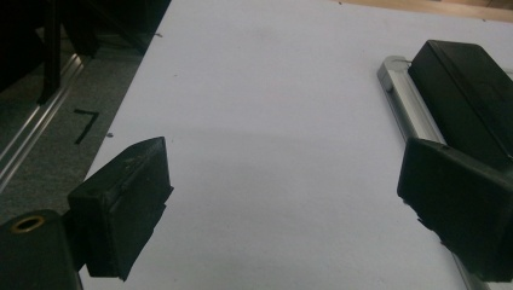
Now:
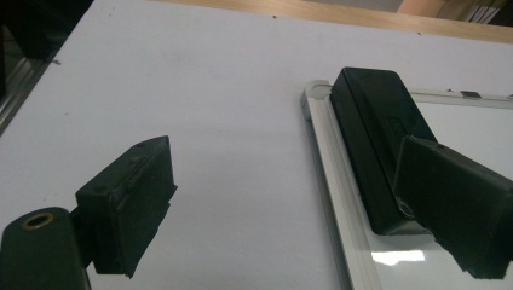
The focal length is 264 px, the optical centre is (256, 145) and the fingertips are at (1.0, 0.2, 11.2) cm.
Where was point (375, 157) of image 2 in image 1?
[473, 114]
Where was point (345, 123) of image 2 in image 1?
[432, 89]
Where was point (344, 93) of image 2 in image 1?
[430, 61]
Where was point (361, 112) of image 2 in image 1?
[452, 77]
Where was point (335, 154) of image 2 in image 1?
[422, 118]
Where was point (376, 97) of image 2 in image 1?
[465, 65]
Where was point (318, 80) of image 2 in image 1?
[395, 55]
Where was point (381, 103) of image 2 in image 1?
[471, 70]
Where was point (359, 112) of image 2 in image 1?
[451, 77]
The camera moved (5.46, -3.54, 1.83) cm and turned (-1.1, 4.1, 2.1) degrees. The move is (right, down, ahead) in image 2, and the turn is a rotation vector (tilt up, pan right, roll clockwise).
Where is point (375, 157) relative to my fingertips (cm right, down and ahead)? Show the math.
Match in image 1: (473, 114)
Lens distortion: small
Without the rotation = (473, 114) rotated by (1.1, -4.1, -2.1) degrees = (442, 103)
Disparity in x = 442 − 375 = 67 px
Pixels from centre = 442 − 256 = 186 px
Depth = (focal length × move right − pixels from centre × move ahead) ÷ disparity = (264 × 5.46 − 186 × 1.83) ÷ 67 = (1441.44 − 340.38) ÷ 67 = 1101.06 ÷ 67 = 16.4 cm
Right of the camera = (x − centre x) × depth ÷ focal length = (375 − 256) × 16.4 ÷ 264 = 7.4 cm
Down from the camera = (y − centre y) × depth ÷ focal length = (157 − 145) × 16.4 ÷ 264 = 0.7 cm
From the fingertips = (right, down, depth) − fingertips = (7.4, 0.7, 16.4) − (1.0, 0.2, 11.2) = (6.4, 0.5, 5.2) cm
If I closed now, would that point be between the fingertips? no
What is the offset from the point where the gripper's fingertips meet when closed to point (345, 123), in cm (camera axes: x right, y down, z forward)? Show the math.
Match in image 1: (432, 89)
Lens distortion: small
Without the rotation = (432, 89) rotated by (1.1, -4.1, -2.1) degrees = (404, 80)
Disparity in x = 404 − 345 = 59 px
Pixels from centre = 404 − 256 = 148 px
Depth = (focal length × move right − pixels from centre × move ahead) ÷ disparity = (264 × 5.46 − 148 × 1.83) ÷ 59 = (1441.44 − 270.84) ÷ 59 = 1170.6 ÷ 59 = 19.8 cm
Right of the camera = (x − centre x) × depth ÷ focal length = (345 − 256) × 19.8 ÷ 264 = 6.7 cm
Down from the camera = (y − centre y) × depth ÷ focal length = (123 − 145) × 19.8 ÷ 264 = -1.7 cm
From the fingertips = (right, down, depth) − fingertips = (6.7, -1.7, 19.8) − (1.0, 0.2, 11.2) = (5.7, -1.9, 8.6) cm
If I closed now, would that point be between the fingertips? no
